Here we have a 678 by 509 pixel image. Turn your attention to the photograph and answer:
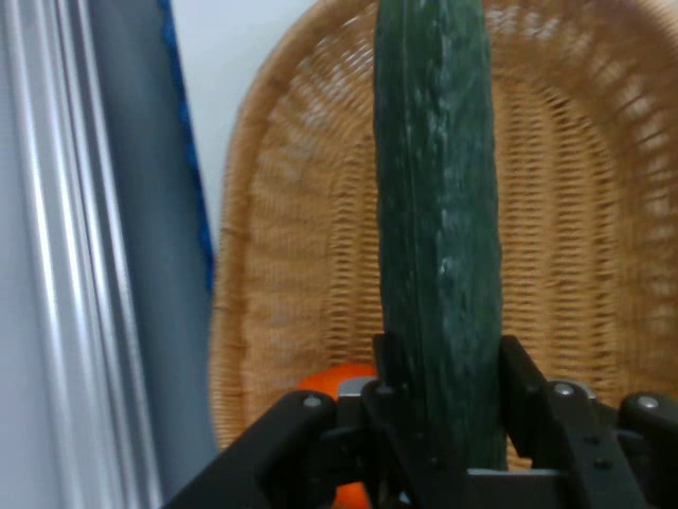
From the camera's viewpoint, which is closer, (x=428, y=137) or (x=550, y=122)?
(x=428, y=137)

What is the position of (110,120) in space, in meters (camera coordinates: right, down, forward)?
(-0.245, -0.143, 0.690)

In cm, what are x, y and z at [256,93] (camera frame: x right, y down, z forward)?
(-5.0, -9.6, 38.6)

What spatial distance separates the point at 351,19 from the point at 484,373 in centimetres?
29.8

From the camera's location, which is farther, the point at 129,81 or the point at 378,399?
the point at 129,81

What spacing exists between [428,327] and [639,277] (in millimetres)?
250

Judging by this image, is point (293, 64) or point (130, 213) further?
point (130, 213)

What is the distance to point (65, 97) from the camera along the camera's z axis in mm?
619

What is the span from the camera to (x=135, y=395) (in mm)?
605

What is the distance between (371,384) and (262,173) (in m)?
0.281

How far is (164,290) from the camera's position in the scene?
0.689 metres

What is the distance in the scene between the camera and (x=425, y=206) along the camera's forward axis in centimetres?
15.5

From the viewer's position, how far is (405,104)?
6.20 inches

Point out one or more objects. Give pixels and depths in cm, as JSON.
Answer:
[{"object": "cucumber", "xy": [440, 234], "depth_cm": 15.4}, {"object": "basket", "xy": [287, 266], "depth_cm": 41.5}]

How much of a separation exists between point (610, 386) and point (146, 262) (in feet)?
1.575

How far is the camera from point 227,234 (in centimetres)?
38.1

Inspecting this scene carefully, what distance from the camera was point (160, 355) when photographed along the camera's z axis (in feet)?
2.174

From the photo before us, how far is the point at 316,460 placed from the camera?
130 mm
